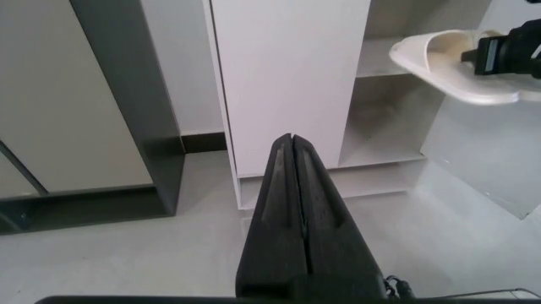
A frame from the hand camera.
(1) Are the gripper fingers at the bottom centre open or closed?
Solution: They are closed together.
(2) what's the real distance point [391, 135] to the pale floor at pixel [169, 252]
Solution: approx. 19.0 inches
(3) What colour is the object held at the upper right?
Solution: Cream or off-white.
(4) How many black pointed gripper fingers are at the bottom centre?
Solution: There are two black gripper fingers.
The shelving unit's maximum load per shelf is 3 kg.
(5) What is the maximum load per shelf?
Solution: Each shelf can hold at most 3 kg.
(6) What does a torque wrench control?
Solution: How tightly a fastener is turned.
